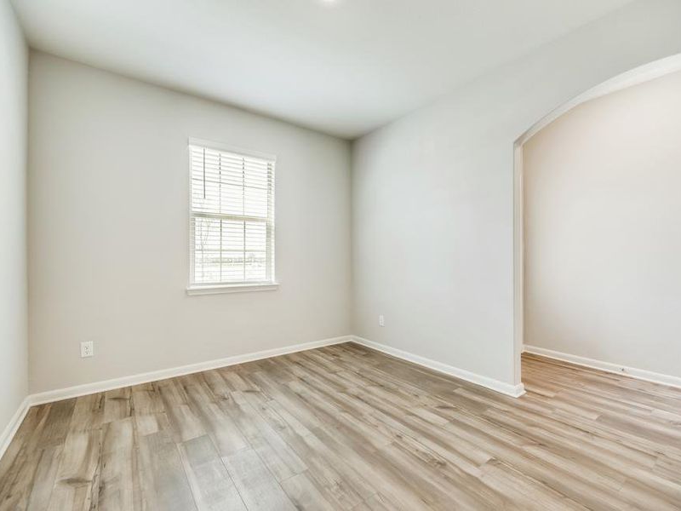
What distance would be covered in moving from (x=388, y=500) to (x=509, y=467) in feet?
2.41

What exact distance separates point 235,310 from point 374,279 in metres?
1.72

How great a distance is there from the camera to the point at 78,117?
2771 mm

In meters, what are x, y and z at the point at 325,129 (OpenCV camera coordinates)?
(-0.19, -1.61, 4.19)

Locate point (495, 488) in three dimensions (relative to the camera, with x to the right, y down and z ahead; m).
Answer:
(0.77, 1.16, 1.62)

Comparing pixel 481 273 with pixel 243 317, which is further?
pixel 243 317

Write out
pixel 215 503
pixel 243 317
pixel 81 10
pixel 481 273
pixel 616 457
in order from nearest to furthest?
pixel 215 503 → pixel 616 457 → pixel 81 10 → pixel 481 273 → pixel 243 317

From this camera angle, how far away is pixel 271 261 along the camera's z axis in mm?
3885

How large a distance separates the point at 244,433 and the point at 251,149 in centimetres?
285

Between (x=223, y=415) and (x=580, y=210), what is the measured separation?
4.01 metres

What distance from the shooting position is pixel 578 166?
11.6ft

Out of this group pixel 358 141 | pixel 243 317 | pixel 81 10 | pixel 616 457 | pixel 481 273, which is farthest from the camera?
pixel 358 141

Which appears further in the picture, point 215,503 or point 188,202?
point 188,202

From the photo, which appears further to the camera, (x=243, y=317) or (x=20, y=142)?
(x=243, y=317)

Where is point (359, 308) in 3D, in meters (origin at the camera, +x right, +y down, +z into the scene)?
(0.26, 0.72, 4.45)

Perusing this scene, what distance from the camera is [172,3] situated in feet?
6.97

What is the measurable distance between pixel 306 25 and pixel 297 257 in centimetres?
244

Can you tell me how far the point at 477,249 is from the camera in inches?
118

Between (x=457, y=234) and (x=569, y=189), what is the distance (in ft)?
5.11

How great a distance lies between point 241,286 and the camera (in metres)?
3.60

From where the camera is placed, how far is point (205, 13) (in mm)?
2202

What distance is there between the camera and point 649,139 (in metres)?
3.09

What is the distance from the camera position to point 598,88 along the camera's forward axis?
2.30m
